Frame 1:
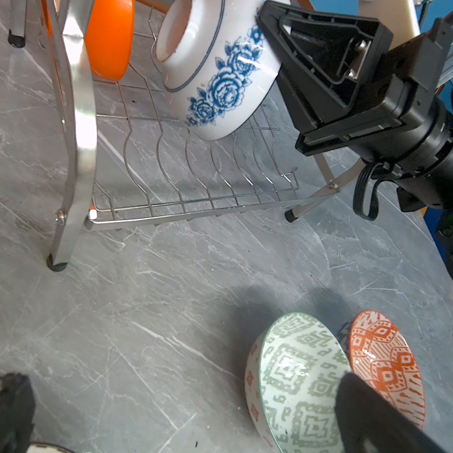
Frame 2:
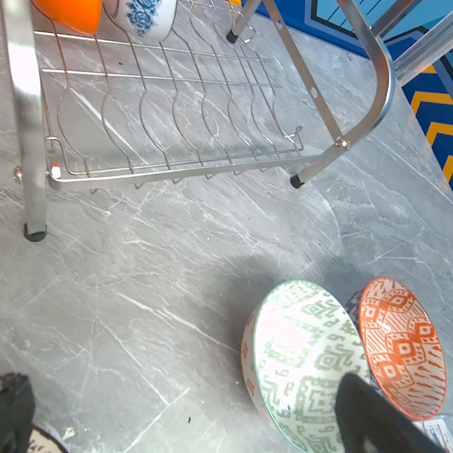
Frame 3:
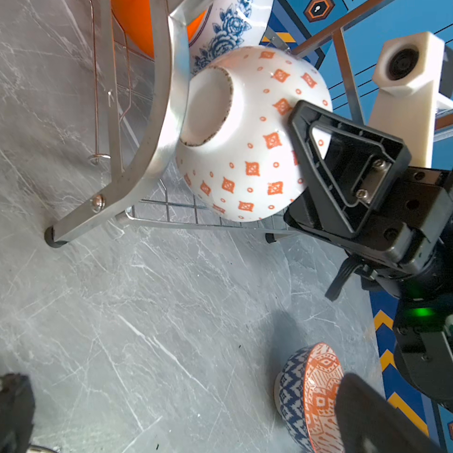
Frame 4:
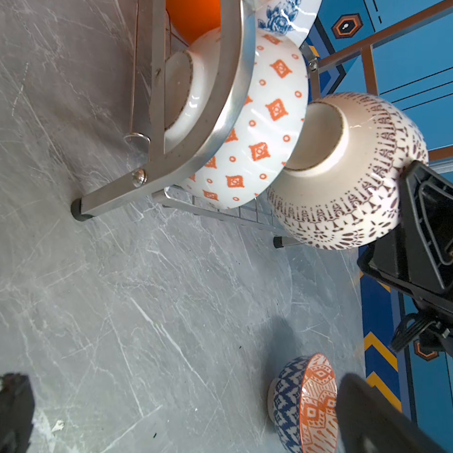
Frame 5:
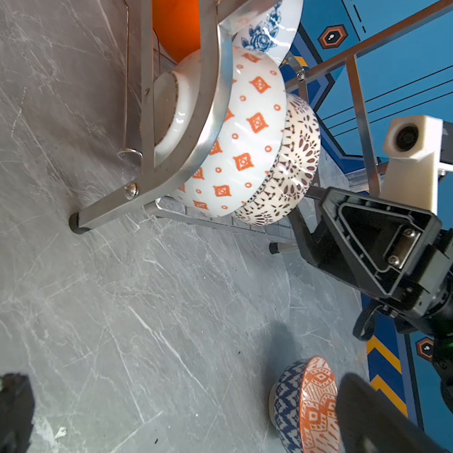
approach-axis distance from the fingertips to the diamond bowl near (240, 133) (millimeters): 120
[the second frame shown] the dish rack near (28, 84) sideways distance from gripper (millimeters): 67 to the left
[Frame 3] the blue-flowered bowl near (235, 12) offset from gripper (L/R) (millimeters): 41 to the right
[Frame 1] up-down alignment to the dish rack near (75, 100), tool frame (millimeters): 66 up
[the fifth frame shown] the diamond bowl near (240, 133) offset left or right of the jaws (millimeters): 33 to the right
